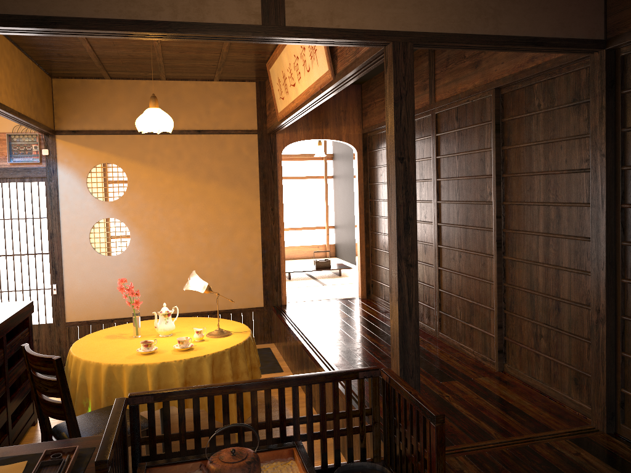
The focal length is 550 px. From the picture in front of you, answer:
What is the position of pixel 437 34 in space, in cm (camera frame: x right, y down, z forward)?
(57, -87, 256)

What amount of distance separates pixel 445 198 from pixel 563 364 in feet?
5.70

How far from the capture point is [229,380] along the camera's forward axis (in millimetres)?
3752

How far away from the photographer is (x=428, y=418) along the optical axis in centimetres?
203

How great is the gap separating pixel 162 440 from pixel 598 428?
7.43 ft

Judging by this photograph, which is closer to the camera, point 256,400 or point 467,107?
point 256,400

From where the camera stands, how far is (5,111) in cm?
416

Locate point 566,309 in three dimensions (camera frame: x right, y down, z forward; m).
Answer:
(1.50, 0.53, 3.25)

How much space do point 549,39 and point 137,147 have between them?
451cm

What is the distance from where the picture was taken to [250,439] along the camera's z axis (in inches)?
154

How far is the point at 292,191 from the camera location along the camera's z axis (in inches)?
590

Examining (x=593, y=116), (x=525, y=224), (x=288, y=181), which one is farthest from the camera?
(x=288, y=181)

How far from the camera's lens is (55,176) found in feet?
19.0

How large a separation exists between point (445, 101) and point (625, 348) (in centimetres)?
239

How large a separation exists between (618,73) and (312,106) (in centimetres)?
226

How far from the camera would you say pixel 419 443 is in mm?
2150

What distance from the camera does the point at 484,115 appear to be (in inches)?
156

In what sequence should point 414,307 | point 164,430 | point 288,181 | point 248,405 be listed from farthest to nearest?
point 288,181 → point 248,405 → point 414,307 → point 164,430

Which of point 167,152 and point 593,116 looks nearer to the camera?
point 593,116

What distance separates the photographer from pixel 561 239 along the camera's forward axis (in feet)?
10.7

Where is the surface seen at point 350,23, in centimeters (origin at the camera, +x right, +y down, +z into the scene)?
(16, -89, 247)

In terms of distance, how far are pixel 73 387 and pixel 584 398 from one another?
128 inches
